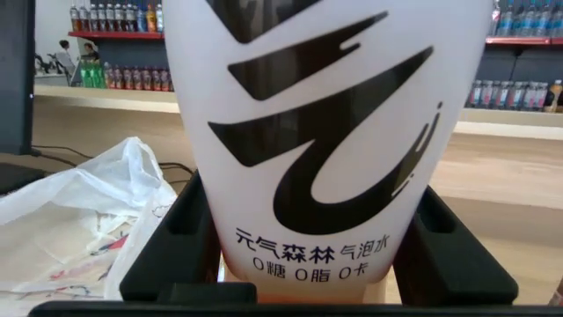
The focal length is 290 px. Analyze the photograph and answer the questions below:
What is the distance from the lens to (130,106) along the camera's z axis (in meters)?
0.547

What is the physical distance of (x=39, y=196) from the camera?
40.8cm

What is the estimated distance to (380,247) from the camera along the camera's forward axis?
0.074 metres

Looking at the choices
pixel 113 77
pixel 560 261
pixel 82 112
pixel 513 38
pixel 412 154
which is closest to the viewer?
pixel 412 154

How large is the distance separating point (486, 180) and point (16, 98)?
0.815m

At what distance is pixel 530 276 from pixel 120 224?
0.580 metres

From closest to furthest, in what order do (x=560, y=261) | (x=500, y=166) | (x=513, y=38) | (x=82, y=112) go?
1. (x=560, y=261)
2. (x=500, y=166)
3. (x=82, y=112)
4. (x=513, y=38)

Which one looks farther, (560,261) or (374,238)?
(560,261)

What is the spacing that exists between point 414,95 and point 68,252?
48.1 cm

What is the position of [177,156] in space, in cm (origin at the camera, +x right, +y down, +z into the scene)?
(-23.9, -0.6, 66.8)

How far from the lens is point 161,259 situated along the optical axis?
0.070 metres

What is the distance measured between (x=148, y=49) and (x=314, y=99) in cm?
241.5

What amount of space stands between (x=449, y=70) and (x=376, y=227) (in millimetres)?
37

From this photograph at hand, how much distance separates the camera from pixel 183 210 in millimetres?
87

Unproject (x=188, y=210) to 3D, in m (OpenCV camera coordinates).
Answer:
(-0.028, 0.016, 0.088)

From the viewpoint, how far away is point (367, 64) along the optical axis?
0.047 m

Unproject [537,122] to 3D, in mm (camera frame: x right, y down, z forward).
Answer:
(396, -56, 436)

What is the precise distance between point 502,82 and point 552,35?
31.1 centimetres

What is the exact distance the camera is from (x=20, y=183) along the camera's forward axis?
56.9 cm

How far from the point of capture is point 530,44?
1661 mm

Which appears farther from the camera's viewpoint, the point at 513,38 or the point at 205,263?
the point at 513,38

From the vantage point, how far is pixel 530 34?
1.551 m
